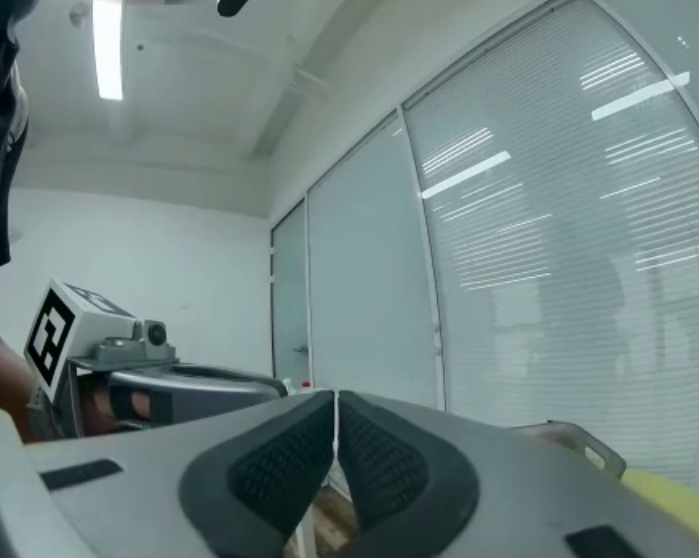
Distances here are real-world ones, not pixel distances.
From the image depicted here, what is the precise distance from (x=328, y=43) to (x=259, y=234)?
2080mm

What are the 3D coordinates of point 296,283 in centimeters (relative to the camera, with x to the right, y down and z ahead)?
(-45.8, 4.3, 206.0)

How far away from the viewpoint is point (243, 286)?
2464 mm

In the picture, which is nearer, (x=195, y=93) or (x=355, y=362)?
(x=355, y=362)

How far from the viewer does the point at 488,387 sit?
78.3 cm

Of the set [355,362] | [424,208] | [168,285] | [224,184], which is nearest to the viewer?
[424,208]

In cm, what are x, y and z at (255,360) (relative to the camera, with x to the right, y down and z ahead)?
(-99.0, 87.4, 238.5)

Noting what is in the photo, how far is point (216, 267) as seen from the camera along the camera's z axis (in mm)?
2344

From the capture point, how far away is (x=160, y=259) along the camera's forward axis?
6.729ft

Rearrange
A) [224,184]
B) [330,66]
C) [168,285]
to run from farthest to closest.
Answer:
[224,184] → [168,285] → [330,66]

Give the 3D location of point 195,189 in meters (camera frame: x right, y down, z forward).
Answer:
(-1.740, -1.015, 2.334)

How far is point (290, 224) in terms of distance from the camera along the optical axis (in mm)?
2259

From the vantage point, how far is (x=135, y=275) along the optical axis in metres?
1.89

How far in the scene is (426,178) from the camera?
1042 millimetres

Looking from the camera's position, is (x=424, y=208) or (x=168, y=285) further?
(x=168, y=285)

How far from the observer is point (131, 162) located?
195.3cm

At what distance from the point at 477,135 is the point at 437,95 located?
35.3 centimetres

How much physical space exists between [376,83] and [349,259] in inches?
45.69

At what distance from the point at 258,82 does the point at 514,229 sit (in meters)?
2.57

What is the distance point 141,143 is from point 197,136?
693 millimetres

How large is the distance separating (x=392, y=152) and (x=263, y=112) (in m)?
1.77

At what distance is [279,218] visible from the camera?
2.47 meters

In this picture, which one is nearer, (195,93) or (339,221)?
(339,221)
